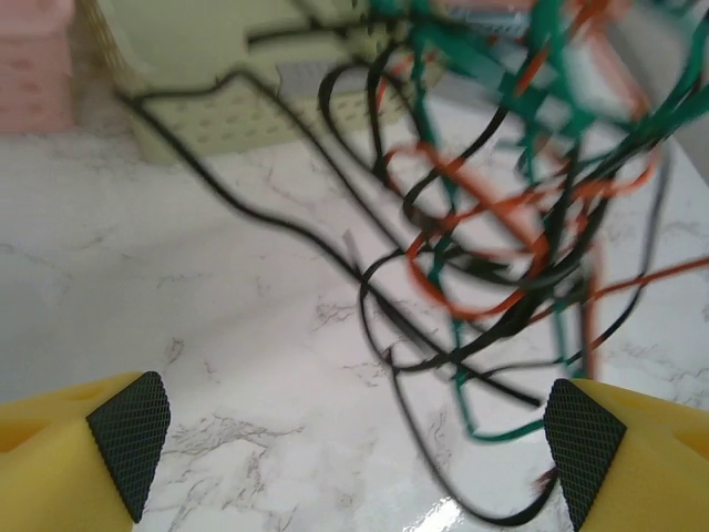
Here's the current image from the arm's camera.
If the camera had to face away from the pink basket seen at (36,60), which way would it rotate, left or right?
right
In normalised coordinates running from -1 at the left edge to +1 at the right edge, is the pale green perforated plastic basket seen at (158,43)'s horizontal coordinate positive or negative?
negative
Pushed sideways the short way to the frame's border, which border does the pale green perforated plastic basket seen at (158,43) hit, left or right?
left
